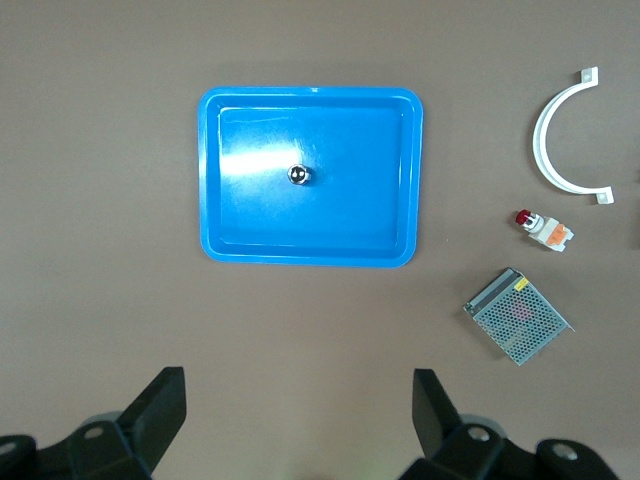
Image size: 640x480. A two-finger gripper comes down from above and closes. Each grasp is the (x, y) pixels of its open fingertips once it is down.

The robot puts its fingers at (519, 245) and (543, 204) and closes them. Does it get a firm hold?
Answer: Yes

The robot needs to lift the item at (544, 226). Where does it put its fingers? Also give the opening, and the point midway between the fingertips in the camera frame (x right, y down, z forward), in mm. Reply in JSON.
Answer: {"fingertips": [[528, 244], [550, 212]], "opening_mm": 59, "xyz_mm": [335, -24, 597]}

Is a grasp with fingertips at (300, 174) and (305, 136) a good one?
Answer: No

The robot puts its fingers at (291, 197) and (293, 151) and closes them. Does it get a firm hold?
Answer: Yes

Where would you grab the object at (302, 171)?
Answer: [[296, 190], [305, 160]]

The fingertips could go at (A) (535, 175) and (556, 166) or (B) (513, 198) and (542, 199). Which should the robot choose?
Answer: A

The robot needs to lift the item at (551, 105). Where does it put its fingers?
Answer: [[525, 152], [547, 148]]

